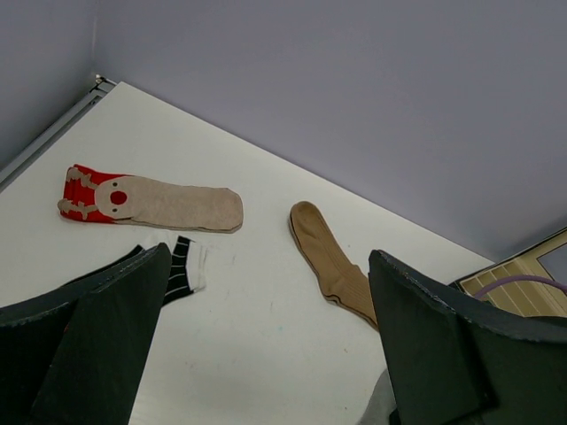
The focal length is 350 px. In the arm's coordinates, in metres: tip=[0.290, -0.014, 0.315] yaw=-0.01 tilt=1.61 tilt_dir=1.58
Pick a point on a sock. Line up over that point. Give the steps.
Sock: at (97, 197)
Spot straight below the gripper: (148, 408)
Offset right in the image ~ -0.132 m
Offset up in the image ~ 0.234 m
Image right, in the arm's axes = (cos(yaw), sin(yaw)) = (cos(-0.01), sin(-0.01)) = (1.000, -0.010)
Image up, in the arm's axes = (-sin(yaw), cos(yaw)) = (0.010, 1.000)
Move = offset right * image right + offset up * image up = -0.132 * (1.000, -0.010) + 0.234 * (0.010, 1.000) = (-0.130, 0.235) m
Goal = tip + move = (0.290, -0.014) + (-0.130, 0.235) = (0.160, 0.221) m
Distance to move = sqrt((-0.130)**2 + 0.235**2) = 0.269 m
Lined up already (within 0.02 m)? 0.269 >= 0.02, so no
